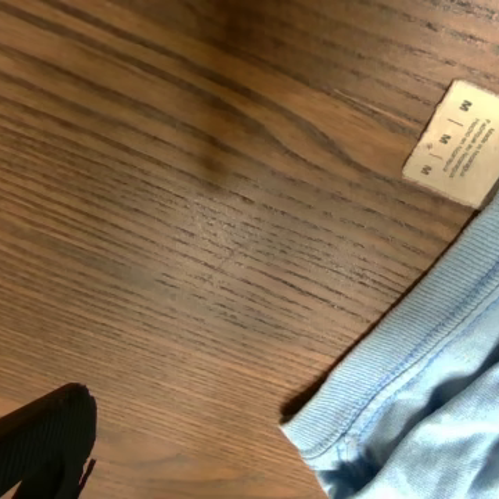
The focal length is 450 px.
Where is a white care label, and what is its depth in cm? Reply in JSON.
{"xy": [477, 132], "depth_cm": 10.8}
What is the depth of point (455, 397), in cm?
15.7
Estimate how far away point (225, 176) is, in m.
0.119
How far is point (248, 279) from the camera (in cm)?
13.7
